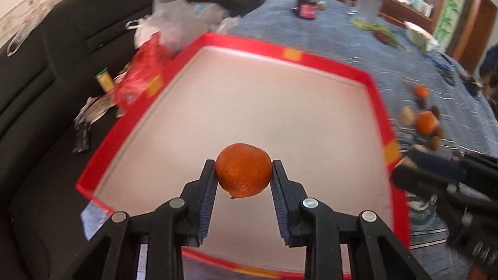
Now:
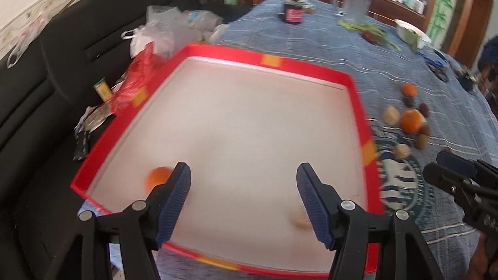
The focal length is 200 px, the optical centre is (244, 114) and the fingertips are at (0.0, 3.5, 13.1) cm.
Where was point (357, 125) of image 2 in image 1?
[378, 124]
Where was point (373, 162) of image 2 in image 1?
[395, 162]
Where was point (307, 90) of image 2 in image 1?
[328, 86]
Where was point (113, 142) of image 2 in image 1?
[125, 135]
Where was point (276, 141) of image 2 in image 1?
[299, 138]
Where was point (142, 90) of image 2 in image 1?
[157, 79]
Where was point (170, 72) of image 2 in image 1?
[186, 61]
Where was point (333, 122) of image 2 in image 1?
[354, 120]
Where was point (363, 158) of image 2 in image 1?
[386, 158]
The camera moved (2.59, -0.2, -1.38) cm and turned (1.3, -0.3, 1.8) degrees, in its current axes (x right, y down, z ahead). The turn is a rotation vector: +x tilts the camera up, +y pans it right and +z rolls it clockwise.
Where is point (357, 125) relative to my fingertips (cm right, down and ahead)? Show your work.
Same point in image 1: (378, 124)
Lens distortion: too large to triangulate
Depth by eye ≈ 21.6 cm
Right of the camera ≈ 13.8 cm
Down from the camera ≈ 1.4 cm
From the fingertips = (right, down, depth) - fingertips = (13.8, 1.4, 21.6) - (0.0, 3.5, 13.1) = (13.8, -2.1, 8.5) cm
Is that point where the fingertips would close? no
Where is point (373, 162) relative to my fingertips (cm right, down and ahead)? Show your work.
Same point in image 1: (395, 162)
Lens distortion: too large to triangulate
Depth by eye ≈ 16.2 cm
Right of the camera ≈ 12.7 cm
Down from the camera ≈ 4.8 cm
From the fingertips = (right, down, depth) - fingertips = (12.7, 4.8, 16.2) - (0.0, 3.5, 13.1) = (12.7, 1.3, 3.1) cm
Is that point where the fingertips would close? no
